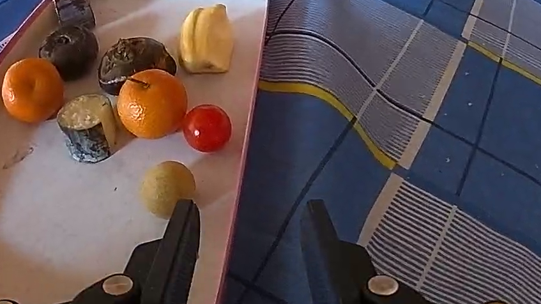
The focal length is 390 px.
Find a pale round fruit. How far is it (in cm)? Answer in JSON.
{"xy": [167, 188], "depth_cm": 17.8}
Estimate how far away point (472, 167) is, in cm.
21.2
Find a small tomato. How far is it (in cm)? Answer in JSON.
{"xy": [207, 128], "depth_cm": 20.4}
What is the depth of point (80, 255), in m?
0.174
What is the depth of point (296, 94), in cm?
22.7
